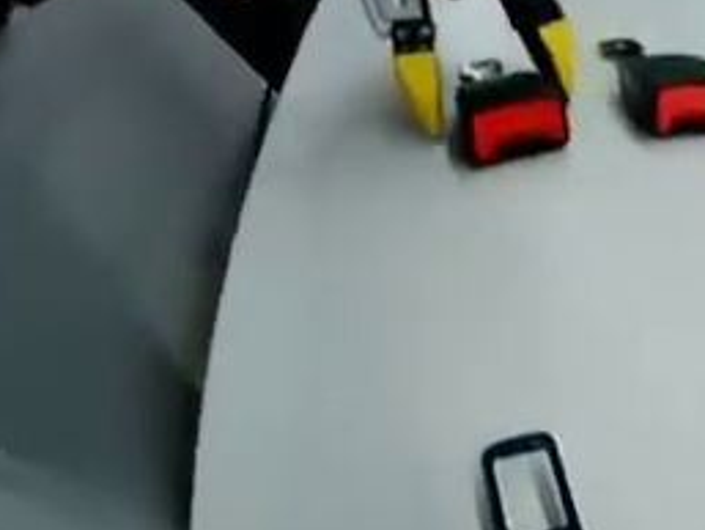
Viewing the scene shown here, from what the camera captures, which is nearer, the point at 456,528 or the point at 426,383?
the point at 456,528

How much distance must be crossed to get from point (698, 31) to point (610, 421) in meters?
0.38

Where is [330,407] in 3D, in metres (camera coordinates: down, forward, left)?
(0.047, 0.192, 0.008)

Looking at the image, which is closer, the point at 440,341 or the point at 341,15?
the point at 440,341

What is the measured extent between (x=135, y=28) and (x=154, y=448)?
0.30 meters

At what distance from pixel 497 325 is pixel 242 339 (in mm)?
107

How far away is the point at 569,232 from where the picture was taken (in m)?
0.22

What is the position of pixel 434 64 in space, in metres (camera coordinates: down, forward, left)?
(-0.110, 0.303, -0.037)

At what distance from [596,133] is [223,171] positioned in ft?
0.81

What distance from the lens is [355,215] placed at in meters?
0.28

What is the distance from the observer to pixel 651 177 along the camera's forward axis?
0.767 ft

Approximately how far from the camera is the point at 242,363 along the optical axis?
0.23 metres

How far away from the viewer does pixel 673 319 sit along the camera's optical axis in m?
0.17

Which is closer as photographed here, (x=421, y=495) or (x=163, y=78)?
(x=421, y=495)

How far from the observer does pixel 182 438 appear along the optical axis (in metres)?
0.24

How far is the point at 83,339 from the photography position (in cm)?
22.5

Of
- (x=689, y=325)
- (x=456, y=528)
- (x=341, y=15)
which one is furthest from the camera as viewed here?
(x=341, y=15)

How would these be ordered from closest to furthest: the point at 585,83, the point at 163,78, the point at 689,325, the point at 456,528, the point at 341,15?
the point at 456,528, the point at 689,325, the point at 585,83, the point at 163,78, the point at 341,15

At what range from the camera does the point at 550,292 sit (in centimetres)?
19.8

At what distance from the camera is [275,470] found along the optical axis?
0.18 m

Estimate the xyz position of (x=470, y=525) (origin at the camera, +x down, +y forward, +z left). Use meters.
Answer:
(0.069, 0.141, -0.030)

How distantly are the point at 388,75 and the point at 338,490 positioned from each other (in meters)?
0.35

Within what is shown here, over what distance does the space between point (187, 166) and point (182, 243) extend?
0.219 ft
